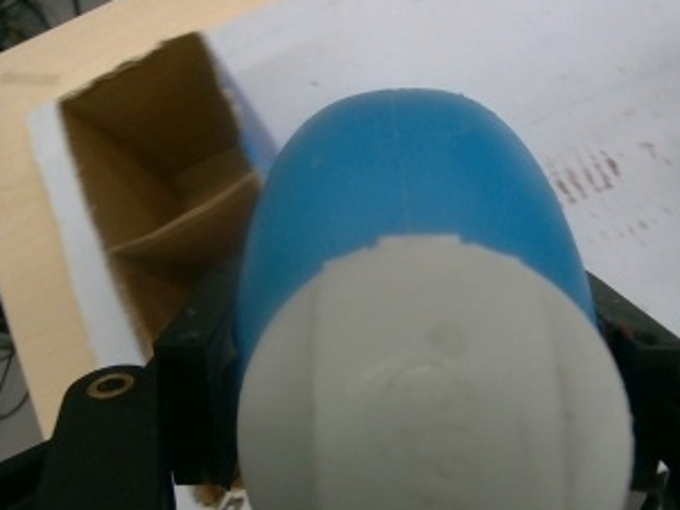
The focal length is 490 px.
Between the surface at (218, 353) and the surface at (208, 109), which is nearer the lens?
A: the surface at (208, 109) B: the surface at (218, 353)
B
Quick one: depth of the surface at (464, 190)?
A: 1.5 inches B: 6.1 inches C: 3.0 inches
C
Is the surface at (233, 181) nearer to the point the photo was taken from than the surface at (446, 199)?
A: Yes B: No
B
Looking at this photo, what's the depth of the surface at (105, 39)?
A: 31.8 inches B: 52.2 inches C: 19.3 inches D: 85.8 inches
C
